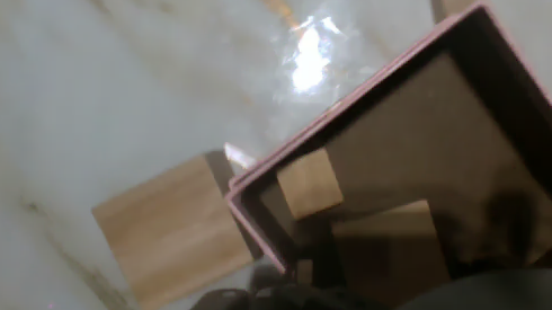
Tell me the distance from the viewpoint to pixel (356,53). [centimetres] Digits only.
Answer:
30.0
Find the small wooden cube. Give the pixel, then the depth in centimetres.
Answer:
(309,182), 26.5 centimetres
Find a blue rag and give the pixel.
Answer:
can't see any blue rag
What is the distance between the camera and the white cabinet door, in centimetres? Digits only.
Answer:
no white cabinet door visible
Estimate how far pixel (39,61) lies from pixel (168,187) in the physical scene. [centimetres] Digits only.
Answer:
12.6
